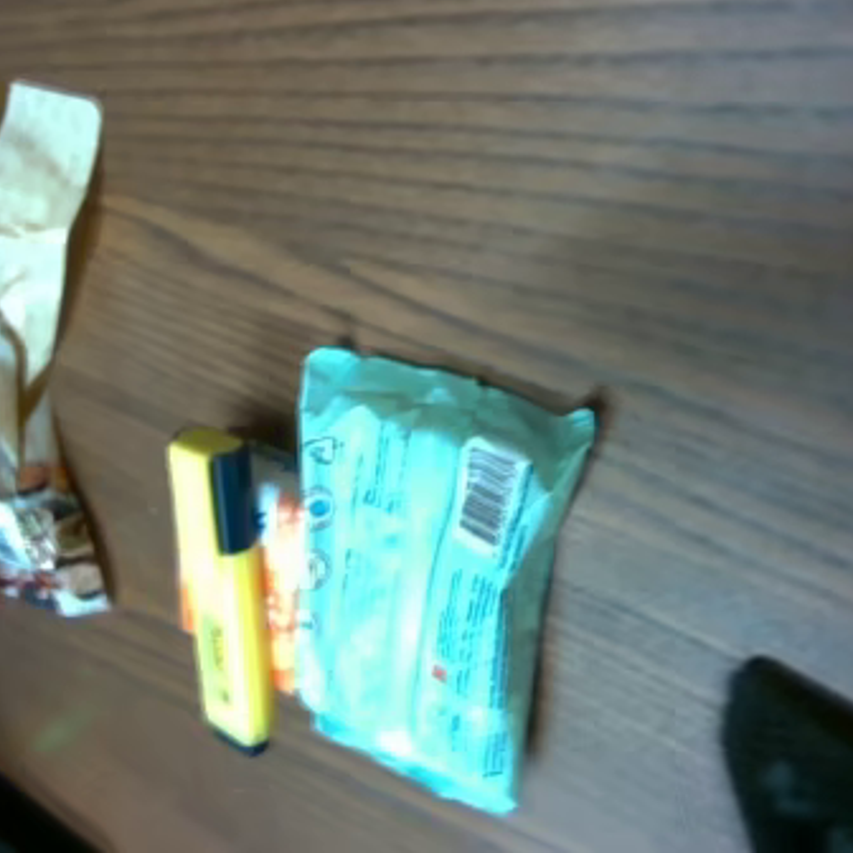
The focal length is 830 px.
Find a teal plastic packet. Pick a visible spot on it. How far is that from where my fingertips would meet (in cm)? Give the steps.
Where the fingertips would meet: at (341, 695), depth ≈ 9.5 cm
Teal plastic packet: at (437, 460), depth ≈ 21.1 cm
Forward = object depth - fingertip depth = 21.1 - 9.5 = 11.6 cm
Right of the fingertips ≈ 2.5 cm
Down from the fingertips ≈ -1.8 cm
Distance = sqrt(forward^2 + right^2 + down^2) = sqrt(11.6^2 + 2.5^2 + (-1.8)^2) = 12.0 cm
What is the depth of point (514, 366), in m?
0.212
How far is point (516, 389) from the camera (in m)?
0.214
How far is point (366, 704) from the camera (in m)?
0.244
